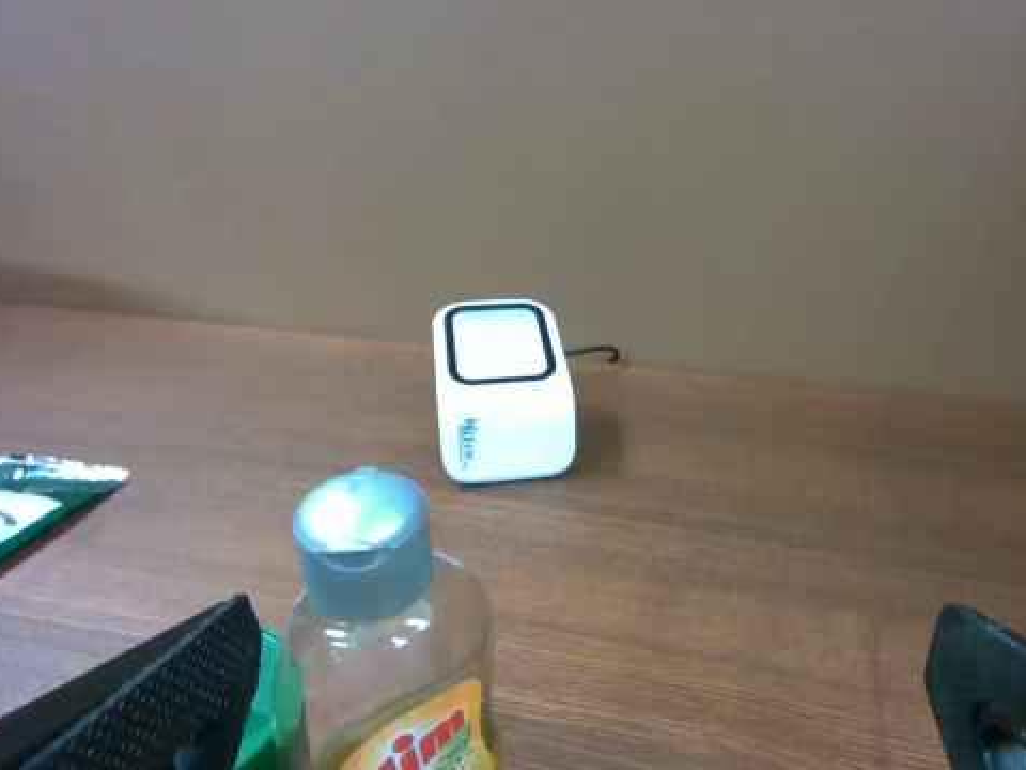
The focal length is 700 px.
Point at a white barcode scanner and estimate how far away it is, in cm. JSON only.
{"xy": [503, 383], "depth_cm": 46.4}
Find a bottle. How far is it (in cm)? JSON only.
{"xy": [383, 666], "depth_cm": 17.0}
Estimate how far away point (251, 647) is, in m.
0.093
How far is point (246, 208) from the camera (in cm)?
67.2
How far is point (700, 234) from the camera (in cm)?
59.5
